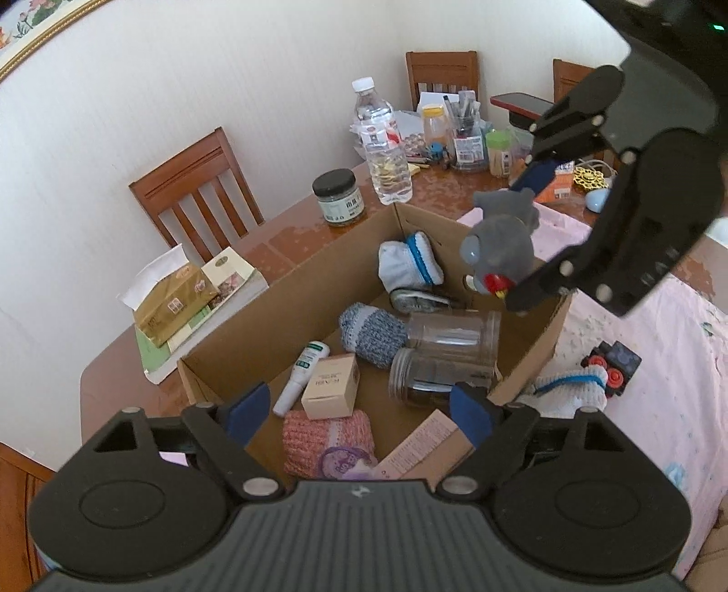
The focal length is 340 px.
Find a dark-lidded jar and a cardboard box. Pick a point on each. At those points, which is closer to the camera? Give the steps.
Dark-lidded jar: pixel (340, 198), depth: about 51.1 cm
Cardboard box: pixel (330, 395), depth: about 27.9 cm
Compare the depths: 27.9 < 51.1
Answer: cardboard box
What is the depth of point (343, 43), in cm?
109.3
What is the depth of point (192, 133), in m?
0.97
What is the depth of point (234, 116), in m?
1.03
